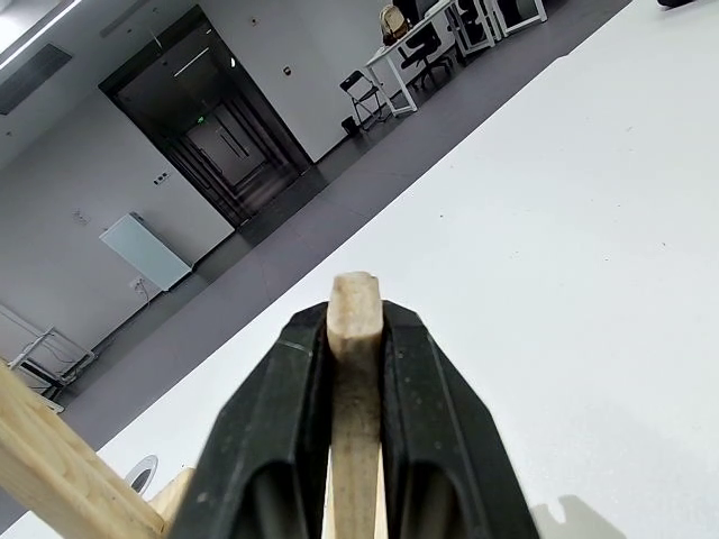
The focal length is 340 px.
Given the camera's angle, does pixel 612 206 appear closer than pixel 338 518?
No

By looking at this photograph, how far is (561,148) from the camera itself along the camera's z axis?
0.952ft

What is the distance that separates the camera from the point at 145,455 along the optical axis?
337 millimetres

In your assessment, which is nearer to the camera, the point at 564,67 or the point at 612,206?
the point at 612,206

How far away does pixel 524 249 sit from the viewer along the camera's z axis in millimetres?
228

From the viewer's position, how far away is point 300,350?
0.07 metres

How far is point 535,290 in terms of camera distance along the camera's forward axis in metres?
0.20

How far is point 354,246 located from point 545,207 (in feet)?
0.71

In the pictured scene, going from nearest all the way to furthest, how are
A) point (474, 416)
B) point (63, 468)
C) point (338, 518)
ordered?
point (474, 416) < point (338, 518) < point (63, 468)

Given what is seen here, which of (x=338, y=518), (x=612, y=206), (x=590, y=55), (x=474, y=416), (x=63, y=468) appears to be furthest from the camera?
(x=590, y=55)

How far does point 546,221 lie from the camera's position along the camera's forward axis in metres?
0.23

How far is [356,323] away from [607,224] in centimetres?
20.0

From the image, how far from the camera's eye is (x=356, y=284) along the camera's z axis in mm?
85

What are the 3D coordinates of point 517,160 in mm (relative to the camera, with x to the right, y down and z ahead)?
(151, -122, 322)

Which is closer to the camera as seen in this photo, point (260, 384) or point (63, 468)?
point (260, 384)

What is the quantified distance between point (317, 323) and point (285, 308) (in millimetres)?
333

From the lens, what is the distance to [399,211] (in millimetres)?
409

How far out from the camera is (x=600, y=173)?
237 millimetres

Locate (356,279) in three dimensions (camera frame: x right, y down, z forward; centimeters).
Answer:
(0.0, -0.3, 8.7)

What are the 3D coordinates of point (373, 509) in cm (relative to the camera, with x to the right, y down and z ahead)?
(0.4, 5.9, 9.2)

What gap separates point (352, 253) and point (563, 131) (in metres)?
0.24

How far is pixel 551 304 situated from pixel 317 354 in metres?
0.16

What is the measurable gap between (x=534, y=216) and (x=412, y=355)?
226 mm
